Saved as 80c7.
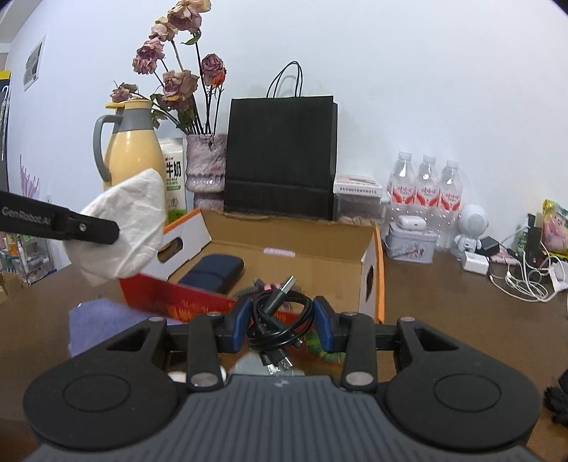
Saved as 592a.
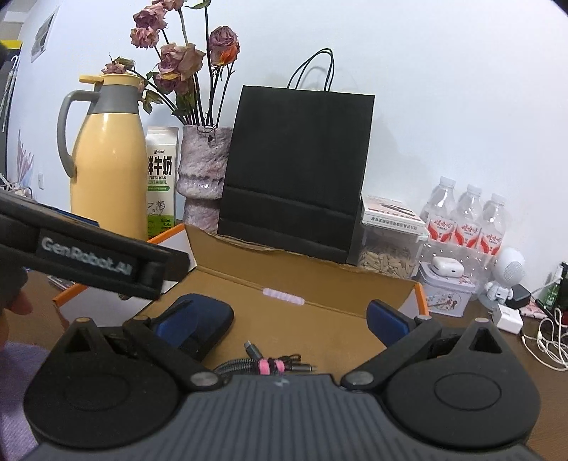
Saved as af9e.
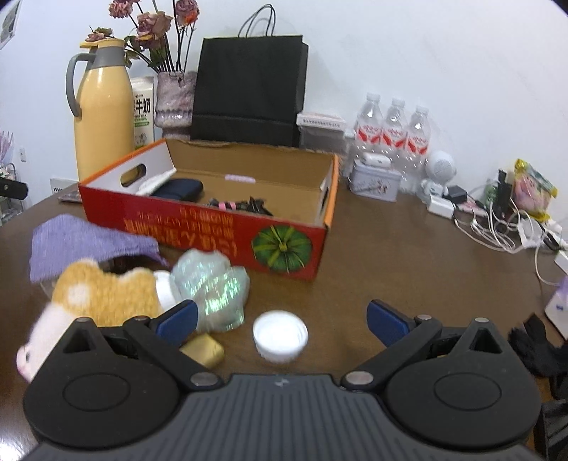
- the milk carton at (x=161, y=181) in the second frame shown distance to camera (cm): 49
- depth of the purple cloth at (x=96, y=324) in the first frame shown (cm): 19
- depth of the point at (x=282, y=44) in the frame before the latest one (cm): 47
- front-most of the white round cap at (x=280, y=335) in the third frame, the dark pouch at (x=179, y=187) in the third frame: white round cap
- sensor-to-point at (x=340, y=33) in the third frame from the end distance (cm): 51
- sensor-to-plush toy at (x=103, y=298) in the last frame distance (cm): 15
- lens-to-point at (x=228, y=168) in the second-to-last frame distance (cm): 48
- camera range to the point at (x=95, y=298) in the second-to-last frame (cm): 22
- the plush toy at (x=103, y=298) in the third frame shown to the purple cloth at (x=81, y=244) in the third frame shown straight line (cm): 9
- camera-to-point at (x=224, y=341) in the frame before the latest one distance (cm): 26
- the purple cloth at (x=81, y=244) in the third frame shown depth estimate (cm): 20
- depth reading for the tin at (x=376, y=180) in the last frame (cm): 52
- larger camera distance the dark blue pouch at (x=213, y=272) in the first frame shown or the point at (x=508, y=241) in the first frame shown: point at (x=508, y=241) in the first frame shown
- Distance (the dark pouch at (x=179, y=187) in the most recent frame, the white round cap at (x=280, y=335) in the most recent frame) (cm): 28
